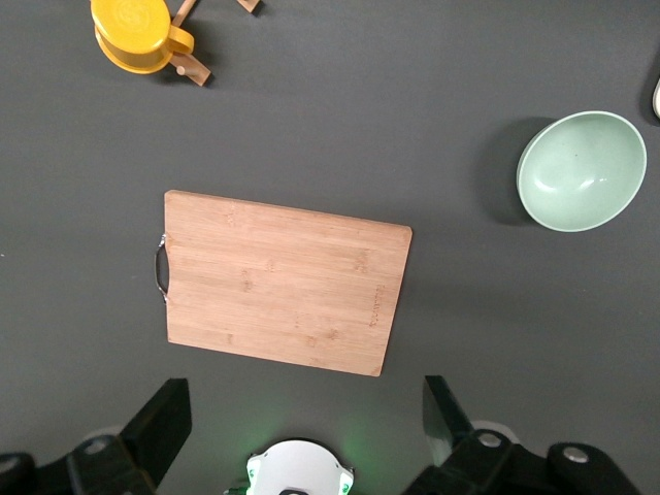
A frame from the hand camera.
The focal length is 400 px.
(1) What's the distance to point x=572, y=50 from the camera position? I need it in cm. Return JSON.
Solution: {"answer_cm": 44.4}
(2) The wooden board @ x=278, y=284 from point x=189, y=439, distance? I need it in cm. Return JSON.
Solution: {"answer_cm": 36.1}
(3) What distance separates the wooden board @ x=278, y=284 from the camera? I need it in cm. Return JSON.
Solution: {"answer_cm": 56.0}
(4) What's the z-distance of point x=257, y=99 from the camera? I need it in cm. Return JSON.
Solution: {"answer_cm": 48.6}
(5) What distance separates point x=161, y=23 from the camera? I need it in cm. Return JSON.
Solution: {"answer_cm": 38.0}
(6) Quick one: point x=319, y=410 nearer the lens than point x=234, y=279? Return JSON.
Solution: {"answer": false}
